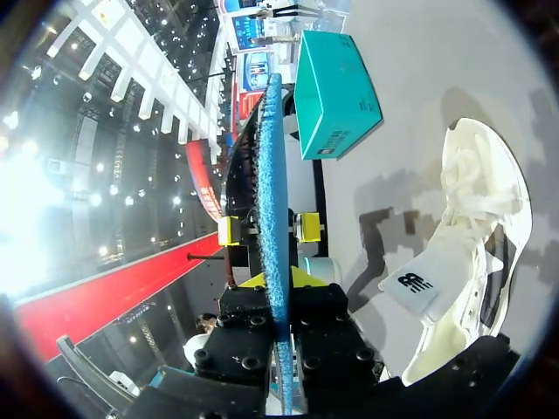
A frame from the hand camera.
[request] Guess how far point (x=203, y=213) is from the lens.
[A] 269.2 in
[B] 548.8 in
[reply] [A]
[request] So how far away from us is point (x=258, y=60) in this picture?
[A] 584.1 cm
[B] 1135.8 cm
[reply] [A]
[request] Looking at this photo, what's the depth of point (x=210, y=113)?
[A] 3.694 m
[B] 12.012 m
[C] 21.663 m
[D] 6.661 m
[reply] [D]
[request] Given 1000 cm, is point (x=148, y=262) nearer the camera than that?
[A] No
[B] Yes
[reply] [B]
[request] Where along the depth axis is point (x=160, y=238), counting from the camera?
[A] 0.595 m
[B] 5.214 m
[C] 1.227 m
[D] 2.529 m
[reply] [B]
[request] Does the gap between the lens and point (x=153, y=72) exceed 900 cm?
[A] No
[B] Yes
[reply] [A]
